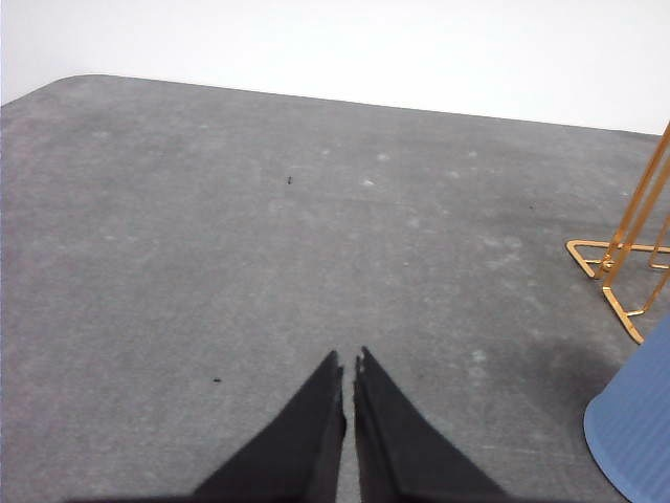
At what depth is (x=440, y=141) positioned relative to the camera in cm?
59.8

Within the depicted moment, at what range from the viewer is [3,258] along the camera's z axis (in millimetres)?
320

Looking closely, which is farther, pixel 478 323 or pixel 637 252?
pixel 637 252

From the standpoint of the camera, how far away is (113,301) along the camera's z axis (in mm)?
296

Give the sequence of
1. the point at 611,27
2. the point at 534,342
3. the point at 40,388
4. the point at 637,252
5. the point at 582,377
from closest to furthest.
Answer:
the point at 40,388 → the point at 582,377 → the point at 534,342 → the point at 637,252 → the point at 611,27

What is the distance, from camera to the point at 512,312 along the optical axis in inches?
12.90

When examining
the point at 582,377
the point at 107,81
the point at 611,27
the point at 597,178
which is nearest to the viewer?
the point at 582,377

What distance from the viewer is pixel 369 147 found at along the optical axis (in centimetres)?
55.9

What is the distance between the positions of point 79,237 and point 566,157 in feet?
1.767

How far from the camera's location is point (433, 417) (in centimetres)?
24.7

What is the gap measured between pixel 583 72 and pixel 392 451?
2.372 ft

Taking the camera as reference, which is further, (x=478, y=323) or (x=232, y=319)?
(x=478, y=323)

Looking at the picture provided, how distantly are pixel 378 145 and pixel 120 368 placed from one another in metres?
0.400

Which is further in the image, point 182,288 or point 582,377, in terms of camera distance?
point 182,288

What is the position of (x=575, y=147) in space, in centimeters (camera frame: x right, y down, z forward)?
(30.0, -13.7, 63.3)

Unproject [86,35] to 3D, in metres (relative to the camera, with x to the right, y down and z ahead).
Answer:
(-0.364, -0.300, 0.663)

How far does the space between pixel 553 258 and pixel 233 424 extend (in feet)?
0.936

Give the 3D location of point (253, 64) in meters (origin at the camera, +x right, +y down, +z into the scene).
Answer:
(-0.134, -0.264, 0.677)

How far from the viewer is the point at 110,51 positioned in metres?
0.675

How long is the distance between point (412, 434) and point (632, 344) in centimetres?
28.9

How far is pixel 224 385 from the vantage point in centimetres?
25.1

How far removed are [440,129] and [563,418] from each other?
458mm

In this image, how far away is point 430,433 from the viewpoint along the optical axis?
0.085 meters
